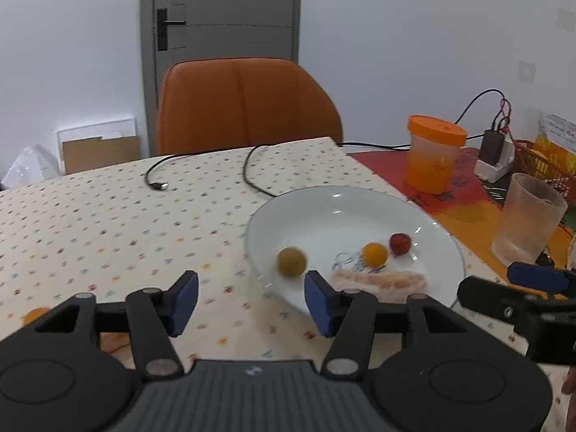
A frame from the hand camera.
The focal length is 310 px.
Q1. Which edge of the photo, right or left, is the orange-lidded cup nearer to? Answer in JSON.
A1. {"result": "right"}

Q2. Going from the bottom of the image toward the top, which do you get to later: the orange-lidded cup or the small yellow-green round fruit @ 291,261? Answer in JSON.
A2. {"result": "the orange-lidded cup"}

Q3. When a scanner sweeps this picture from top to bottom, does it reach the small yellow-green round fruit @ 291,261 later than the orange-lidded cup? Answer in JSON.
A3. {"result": "yes"}

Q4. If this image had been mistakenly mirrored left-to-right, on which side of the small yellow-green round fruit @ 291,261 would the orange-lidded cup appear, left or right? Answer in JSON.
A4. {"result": "left"}

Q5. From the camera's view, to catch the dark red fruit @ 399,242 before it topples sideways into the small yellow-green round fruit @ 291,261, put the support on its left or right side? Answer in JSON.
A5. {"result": "left"}

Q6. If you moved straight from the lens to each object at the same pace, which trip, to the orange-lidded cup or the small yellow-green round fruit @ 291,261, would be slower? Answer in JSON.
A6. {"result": "the orange-lidded cup"}

